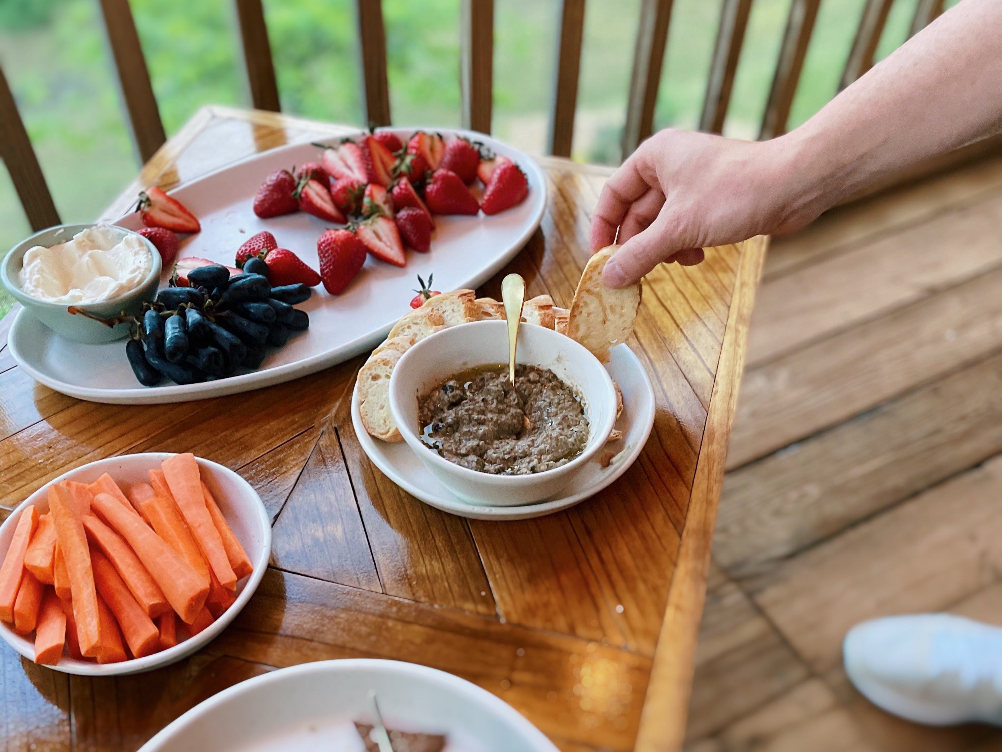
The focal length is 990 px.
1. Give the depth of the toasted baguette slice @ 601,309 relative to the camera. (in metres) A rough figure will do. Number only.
0.61
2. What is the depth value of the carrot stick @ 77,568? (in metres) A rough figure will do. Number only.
0.49
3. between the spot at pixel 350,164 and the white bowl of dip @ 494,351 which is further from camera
spot at pixel 350,164
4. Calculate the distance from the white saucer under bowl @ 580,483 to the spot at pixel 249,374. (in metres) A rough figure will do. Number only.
0.22
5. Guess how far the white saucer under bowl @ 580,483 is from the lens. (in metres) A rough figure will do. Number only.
0.56
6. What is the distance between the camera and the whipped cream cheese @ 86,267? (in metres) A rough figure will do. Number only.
0.67
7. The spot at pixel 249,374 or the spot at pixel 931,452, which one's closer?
spot at pixel 249,374
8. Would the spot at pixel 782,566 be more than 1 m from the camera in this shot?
Nope
